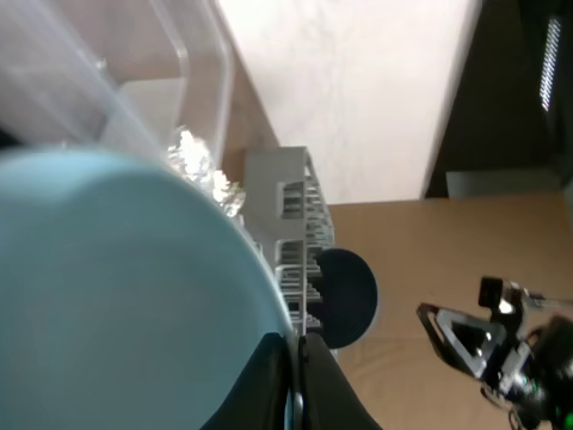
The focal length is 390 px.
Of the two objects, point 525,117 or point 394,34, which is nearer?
point 394,34

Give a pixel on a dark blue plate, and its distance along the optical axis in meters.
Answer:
(342, 293), 0.784 meters

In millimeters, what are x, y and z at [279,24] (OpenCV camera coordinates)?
(-10, -286, 580)

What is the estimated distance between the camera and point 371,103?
2.499ft

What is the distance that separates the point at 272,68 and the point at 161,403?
62.3cm

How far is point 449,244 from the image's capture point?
3.741ft

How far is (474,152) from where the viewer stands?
111.5cm

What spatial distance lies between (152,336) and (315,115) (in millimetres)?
712

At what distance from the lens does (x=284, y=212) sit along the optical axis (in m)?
0.602

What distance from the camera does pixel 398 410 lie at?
1.017 metres

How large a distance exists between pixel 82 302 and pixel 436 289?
110.4cm

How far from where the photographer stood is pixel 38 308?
0.446 ft

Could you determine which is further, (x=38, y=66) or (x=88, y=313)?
(x=38, y=66)

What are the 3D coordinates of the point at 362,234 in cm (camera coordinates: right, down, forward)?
(23.8, 6.1, 121.0)

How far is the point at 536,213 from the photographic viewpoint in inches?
44.07

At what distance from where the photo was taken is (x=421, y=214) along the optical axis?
1.190 meters

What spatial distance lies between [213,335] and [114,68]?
239 millimetres

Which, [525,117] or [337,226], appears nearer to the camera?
[525,117]
